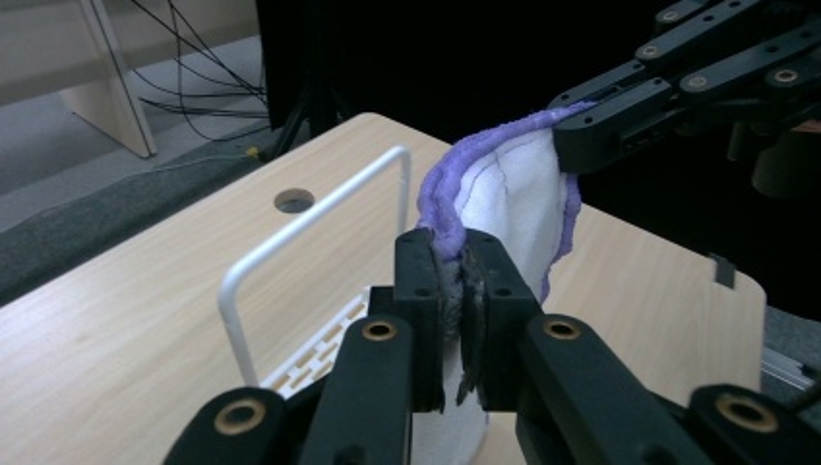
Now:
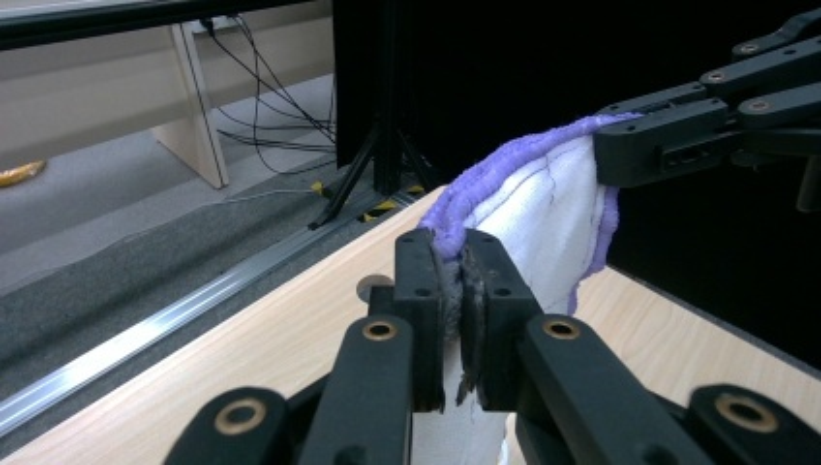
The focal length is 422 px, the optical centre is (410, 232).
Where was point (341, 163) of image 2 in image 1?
[275, 126]
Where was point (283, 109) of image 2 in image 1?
[211, 76]
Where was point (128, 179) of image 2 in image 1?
[41, 152]
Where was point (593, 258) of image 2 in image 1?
moved
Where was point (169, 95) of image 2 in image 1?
[77, 54]
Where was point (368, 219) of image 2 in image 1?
hidden
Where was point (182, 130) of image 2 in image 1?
[98, 97]
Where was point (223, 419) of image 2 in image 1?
on the gripper
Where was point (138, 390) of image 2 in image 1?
[45, 298]
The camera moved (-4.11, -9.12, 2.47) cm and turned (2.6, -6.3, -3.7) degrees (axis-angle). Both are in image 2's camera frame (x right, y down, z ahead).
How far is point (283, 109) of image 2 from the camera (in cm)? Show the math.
Same point in image 1: (211, 76)
Lens distortion: small
Corrected for the turn = (211, 76) rotated by (-2.6, 6.3, 3.7) degrees = (277, 93)
Parallax in y = 93 − 109 = -16 px
Pixels from centre = 93 − 232 = -139 px
Depth = (focal length × move down − pixels from centre × move ahead) ÷ parallax = (422 × (-9.12) − (-139) × 2.47) ÷ (-16) = (-3848.64 − (-343.33)) ÷ (-16) = -3505.31 ÷ (-16) = 219.1 cm
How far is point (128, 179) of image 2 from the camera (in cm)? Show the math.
Same point in image 1: (41, 152)
Lens distortion: small
Corrected for the turn = (41, 152) rotated by (-2.6, 6.3, 3.7) degrees = (123, 157)
Parallax in y = 157 − 179 = -22 px
Pixels from centre = 157 − 232 = -75 px
Depth = (focal length × move down − pixels from centre × move ahead) ÷ parallax = (422 × (-9.12) − (-75) × 2.47) ÷ (-22) = (-3848.64 − (-185.25)) ÷ (-22) = -3663.39 ÷ (-22) = 166.5 cm
